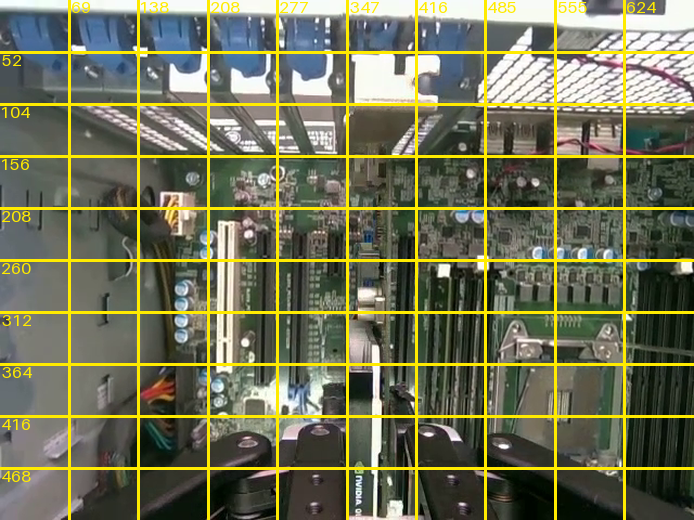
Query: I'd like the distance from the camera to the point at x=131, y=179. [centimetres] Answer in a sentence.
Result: The point at x=131, y=179 appears at a camera distance of 21.2 centimeters.
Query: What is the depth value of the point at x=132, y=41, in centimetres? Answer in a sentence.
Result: The picture puts the point at x=132, y=41 at a depth of 13.1 centimeters.
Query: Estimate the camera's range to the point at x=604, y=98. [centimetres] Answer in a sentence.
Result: Looking through the camera, the point at x=604, y=98 is about 18.7 centimeters away.
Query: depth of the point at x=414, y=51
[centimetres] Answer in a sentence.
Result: The estimated depth of the point at x=414, y=51 from the camera is 13.3 centimeters.
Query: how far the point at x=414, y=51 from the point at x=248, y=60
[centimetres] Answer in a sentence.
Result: The 3D distance between the point at x=414, y=51 and the point at x=248, y=60 comes to 5.1 centimeters.
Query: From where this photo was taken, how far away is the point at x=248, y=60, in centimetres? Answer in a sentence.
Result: Measured from the camera, the point at x=248, y=60 is 12.8 centimeters away.
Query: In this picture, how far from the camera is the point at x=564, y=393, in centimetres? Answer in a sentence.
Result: Relative to the camera, the point at x=564, y=393 sits at a depth of 25.2 centimeters.
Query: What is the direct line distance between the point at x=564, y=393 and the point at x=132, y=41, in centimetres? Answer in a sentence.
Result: The actual distance between the point at x=564, y=393 and the point at x=132, y=41 is close to 27.3 centimeters.
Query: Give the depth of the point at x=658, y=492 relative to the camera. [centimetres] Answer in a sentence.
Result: The camera's distance to the point at x=658, y=492 comes out to 25.5 centimeters.
